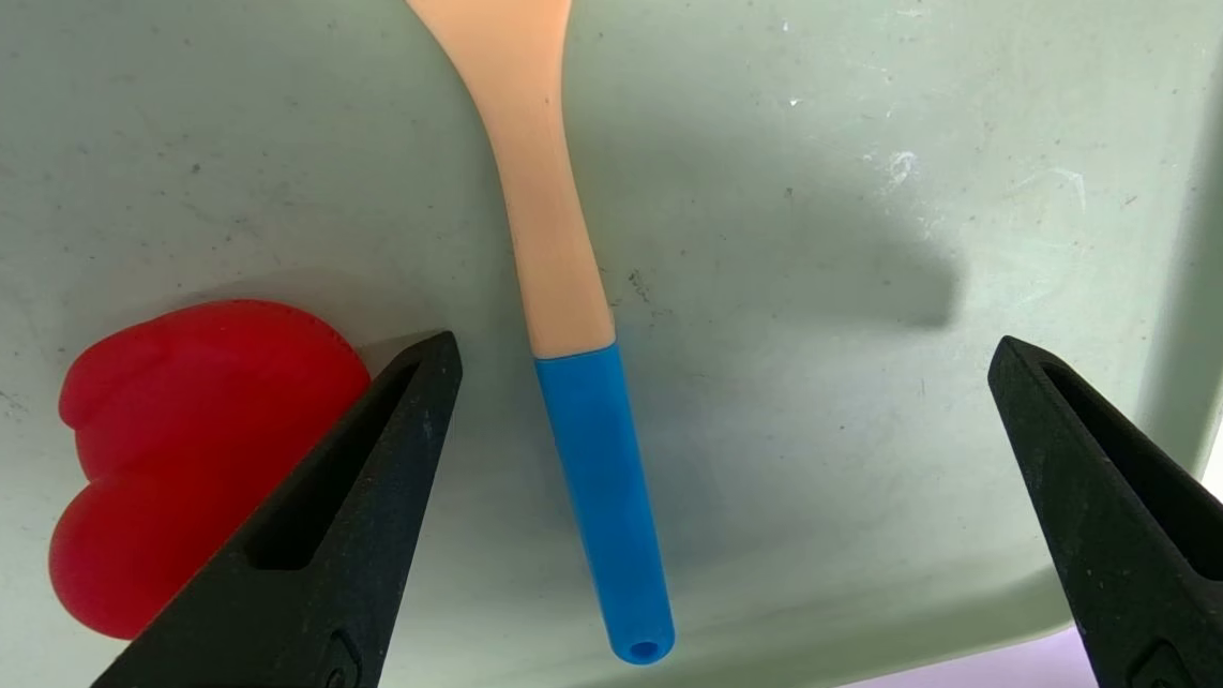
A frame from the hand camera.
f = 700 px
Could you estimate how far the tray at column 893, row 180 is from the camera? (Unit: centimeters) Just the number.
12

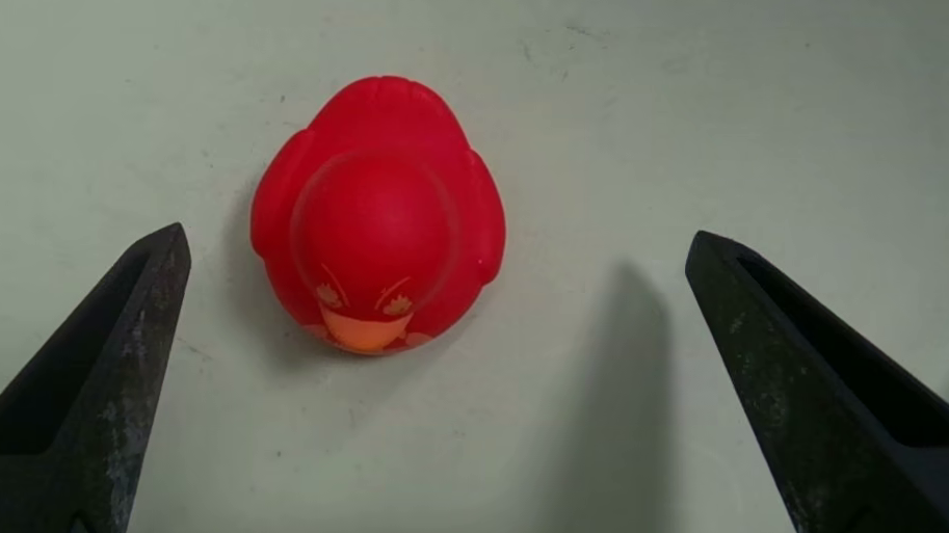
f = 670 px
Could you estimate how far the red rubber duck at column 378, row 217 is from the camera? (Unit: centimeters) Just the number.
10

